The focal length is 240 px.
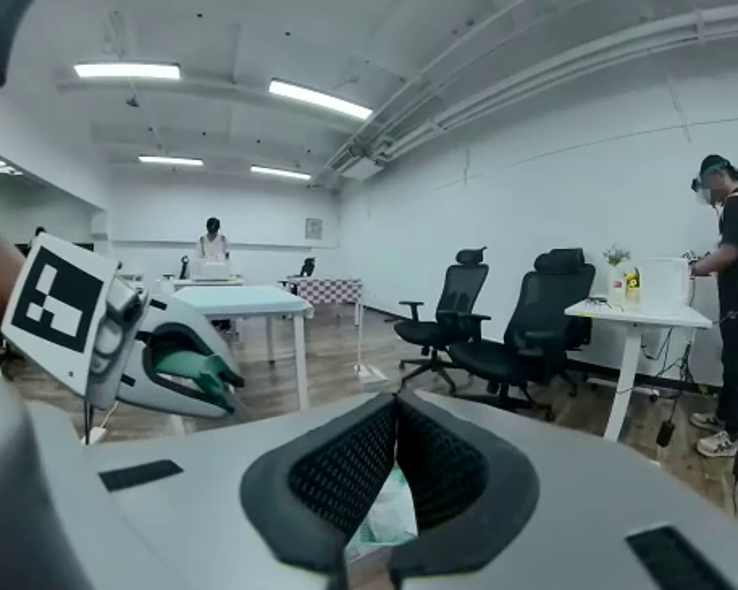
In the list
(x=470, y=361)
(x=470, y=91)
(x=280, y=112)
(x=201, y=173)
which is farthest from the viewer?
(x=201, y=173)

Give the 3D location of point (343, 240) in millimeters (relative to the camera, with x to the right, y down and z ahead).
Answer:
(-681, -1408, 6175)

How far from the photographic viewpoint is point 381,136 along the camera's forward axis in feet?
11.322

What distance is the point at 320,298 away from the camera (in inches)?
140.73

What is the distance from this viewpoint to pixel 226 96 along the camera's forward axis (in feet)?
8.414

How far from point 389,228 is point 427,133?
1907mm

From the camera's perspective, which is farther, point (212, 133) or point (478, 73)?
point (212, 133)

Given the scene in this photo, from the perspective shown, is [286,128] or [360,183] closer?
[286,128]

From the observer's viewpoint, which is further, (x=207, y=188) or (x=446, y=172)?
(x=207, y=188)

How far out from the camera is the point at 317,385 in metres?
1.933

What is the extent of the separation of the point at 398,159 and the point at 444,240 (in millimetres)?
2023

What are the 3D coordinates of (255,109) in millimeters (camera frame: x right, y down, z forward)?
(-1905, -2905, 3140)

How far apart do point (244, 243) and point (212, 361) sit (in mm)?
5768

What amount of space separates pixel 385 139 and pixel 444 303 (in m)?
2.900

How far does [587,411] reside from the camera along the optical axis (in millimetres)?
1173

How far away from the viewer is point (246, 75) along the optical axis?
2.451 m

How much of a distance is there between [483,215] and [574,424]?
238.8 cm

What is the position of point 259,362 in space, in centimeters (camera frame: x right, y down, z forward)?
(-110.2, 68.4, 235.5)

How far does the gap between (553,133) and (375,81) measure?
2465 mm

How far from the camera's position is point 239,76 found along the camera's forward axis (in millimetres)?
2468

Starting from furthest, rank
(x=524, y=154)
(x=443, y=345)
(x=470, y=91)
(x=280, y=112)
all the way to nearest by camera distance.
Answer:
(x=280, y=112) > (x=470, y=91) > (x=524, y=154) > (x=443, y=345)

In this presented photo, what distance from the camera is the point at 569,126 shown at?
1.588m

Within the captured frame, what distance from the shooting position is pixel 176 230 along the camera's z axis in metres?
4.478
